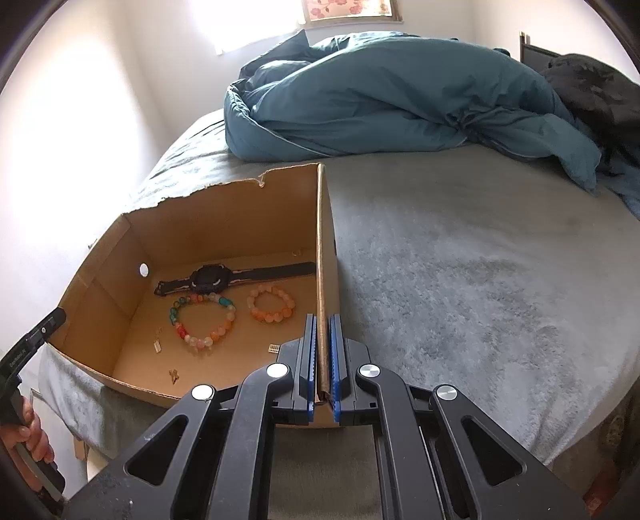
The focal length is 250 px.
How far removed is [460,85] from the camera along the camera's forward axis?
1.274 feet

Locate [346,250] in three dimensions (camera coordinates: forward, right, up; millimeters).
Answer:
(309, 24, 17)

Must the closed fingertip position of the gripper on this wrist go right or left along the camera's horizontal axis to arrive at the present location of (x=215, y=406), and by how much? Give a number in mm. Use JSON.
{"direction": "left", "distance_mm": 36}

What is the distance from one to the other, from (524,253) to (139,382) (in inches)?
20.27

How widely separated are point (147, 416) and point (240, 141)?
62.2cm

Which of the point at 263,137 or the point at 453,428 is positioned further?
the point at 263,137

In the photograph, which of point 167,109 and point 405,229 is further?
point 167,109

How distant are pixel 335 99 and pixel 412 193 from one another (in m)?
0.274

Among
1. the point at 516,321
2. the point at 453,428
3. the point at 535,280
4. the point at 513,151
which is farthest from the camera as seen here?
the point at 513,151

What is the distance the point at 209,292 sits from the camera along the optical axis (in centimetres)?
27.3

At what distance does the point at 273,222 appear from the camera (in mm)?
280

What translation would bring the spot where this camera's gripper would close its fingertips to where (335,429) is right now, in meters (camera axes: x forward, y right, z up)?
(0.028, 0.005, -0.090)

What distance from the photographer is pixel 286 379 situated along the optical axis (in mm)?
76

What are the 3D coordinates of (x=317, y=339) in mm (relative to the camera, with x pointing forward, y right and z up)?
(107, -4, -34)

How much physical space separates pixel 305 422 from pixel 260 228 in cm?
24.7

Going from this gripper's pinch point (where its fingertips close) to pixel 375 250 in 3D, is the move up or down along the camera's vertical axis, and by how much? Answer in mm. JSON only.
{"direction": "up", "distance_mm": 53}

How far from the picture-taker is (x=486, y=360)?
175 mm

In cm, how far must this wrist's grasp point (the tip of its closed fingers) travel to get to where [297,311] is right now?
12.5

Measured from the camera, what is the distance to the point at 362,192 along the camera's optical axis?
0.408 m

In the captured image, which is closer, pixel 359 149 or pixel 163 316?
pixel 163 316

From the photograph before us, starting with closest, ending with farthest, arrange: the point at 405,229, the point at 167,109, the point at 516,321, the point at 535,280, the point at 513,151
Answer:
1. the point at 516,321
2. the point at 535,280
3. the point at 405,229
4. the point at 513,151
5. the point at 167,109

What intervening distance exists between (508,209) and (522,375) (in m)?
0.290

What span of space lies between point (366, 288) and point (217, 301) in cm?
17.3

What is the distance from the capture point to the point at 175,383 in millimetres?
199

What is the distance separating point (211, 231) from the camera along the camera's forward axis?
11.23 inches

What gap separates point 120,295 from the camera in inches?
9.67

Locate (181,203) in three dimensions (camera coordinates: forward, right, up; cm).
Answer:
(25.9, -17.9, 7.4)
